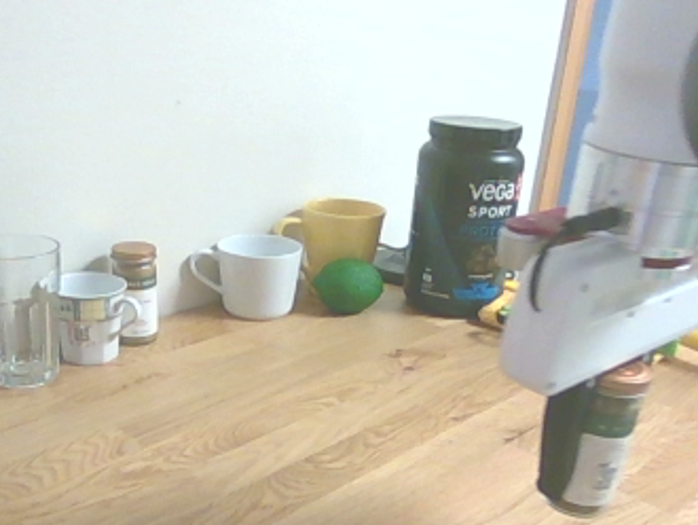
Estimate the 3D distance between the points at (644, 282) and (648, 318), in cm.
2.8
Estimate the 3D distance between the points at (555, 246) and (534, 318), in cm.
4.0
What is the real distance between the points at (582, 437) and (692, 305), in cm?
11.3
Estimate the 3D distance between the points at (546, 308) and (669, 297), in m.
0.12
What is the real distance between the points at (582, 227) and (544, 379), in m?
0.09
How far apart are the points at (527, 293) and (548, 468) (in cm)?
15.5
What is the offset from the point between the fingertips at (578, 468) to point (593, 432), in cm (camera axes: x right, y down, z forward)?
1.3, -2.4, 0.8
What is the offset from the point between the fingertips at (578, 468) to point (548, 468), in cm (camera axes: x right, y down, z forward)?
-2.6, -0.2, -1.6
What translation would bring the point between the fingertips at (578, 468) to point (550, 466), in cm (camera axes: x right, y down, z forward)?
-2.5, -0.3, -1.9
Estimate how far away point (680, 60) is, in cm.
41.3
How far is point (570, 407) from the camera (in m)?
0.52
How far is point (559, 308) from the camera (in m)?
0.44
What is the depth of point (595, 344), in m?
0.47
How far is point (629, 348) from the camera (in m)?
0.50
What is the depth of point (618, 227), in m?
0.46
